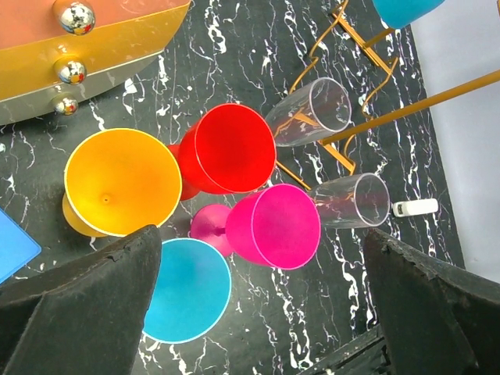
The straight-line distance between the gripper tips and the blue cup located at (x=193, y=284) is 193 millimeters.
